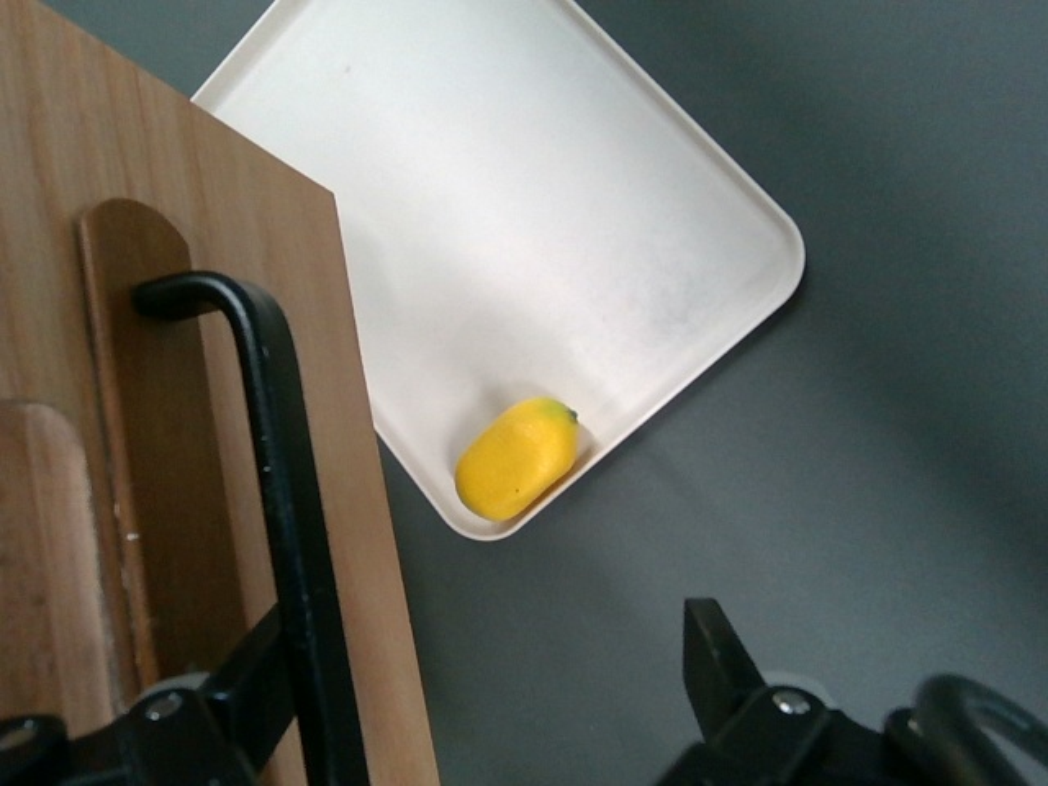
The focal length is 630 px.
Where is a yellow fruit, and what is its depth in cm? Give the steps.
Pixel: (529, 442)
Edge pixels: (468, 508), (568, 408)
Span in the image = sqrt((568 - 468)^2 + (508 - 408)^2) = 141 px
True span: about 8.0 cm
Depth = focal length * true span / span in the image = 630 * 8.0 / 141 = 35.7 cm
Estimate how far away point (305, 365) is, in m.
0.208
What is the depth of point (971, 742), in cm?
8.5
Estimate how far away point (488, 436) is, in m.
0.356
